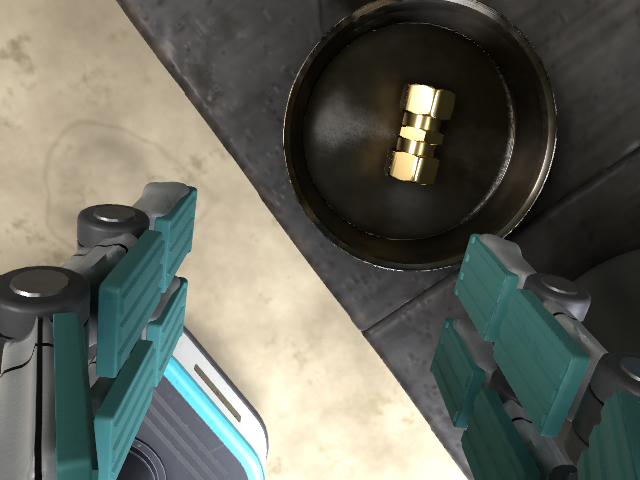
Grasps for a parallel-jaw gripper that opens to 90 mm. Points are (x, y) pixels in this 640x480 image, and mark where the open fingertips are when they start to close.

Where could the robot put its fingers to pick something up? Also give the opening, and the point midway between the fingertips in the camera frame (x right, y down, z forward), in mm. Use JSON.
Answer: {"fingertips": [[373, 125], [456, 142]], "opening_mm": 50, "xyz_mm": [55, -62, 318]}

